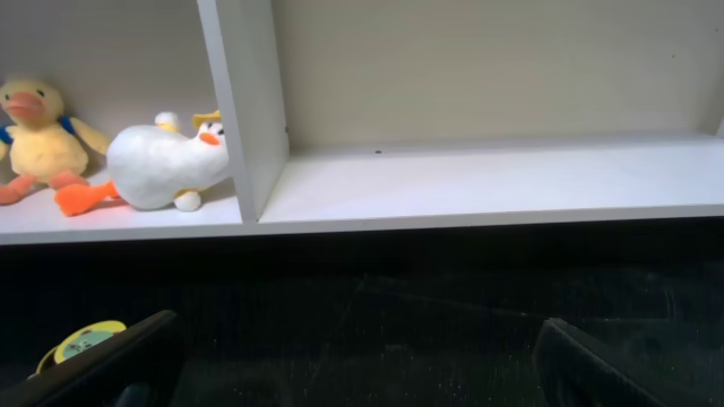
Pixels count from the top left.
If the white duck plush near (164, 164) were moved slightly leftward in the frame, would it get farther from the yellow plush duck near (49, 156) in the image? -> no
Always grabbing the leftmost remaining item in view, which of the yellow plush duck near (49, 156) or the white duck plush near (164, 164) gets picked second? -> the white duck plush
